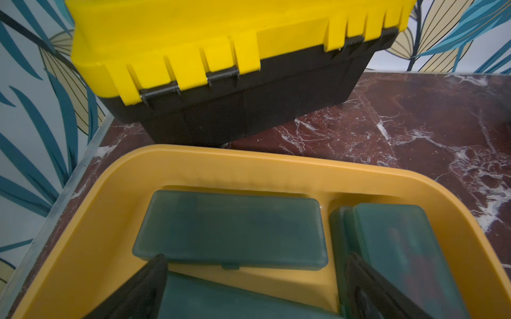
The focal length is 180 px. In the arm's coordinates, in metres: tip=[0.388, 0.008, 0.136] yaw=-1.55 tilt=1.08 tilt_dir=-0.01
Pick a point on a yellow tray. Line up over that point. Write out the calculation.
Yellow tray: pixel (249, 163)
Going straight down, the gripper lands at: (248, 276)
Offset right in the picture ≈ -0.003 m
Offset up in the picture ≈ 0.093 m
Picture right, in the arm's axes = (cos(yaw), sin(yaw)) = (cos(-1.55), sin(-1.55)) = (0.021, -1.000)
Picture up, in the arm's axes = (-sin(yaw), cos(yaw)) = (1.000, 0.021)
Move = offset right * picture right + offset up * picture up = -0.003 * (0.021, -1.000) + 0.093 * (1.000, 0.021) = (0.093, 0.005) m
New position = tip + move = (0.388, 0.008) + (0.093, 0.005) = (0.481, 0.013) m
Length of the move = sqrt(0.093^2 + 0.005^2) = 0.093 m
Lined up before the move (within 0.02 m)? 0.093 >= 0.02, so no
